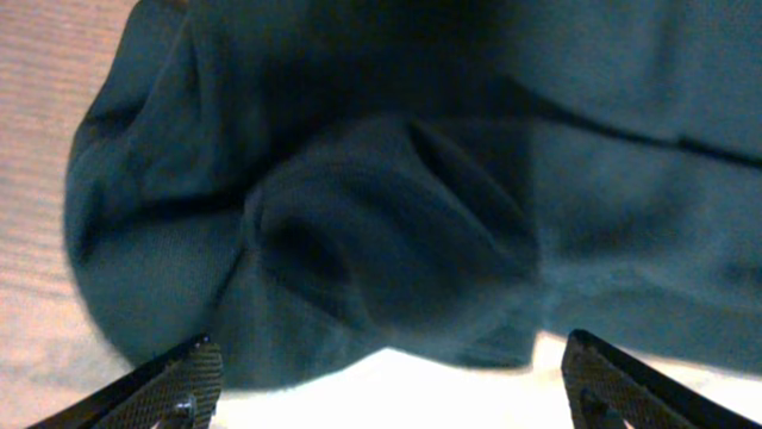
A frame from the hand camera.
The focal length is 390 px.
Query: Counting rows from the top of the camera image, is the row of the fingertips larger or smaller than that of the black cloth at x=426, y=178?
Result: Larger.
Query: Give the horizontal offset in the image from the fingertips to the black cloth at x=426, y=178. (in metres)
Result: Right 0.020 metres.
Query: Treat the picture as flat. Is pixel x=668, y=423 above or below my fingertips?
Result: Below.
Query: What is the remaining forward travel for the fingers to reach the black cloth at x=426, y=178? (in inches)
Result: About 3.7 inches.
